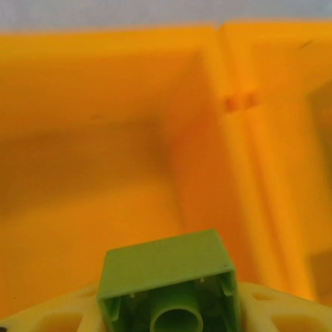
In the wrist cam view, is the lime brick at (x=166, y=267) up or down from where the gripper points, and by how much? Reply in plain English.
Just 0.9in up.
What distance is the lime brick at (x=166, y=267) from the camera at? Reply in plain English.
Depth: 2.8in.
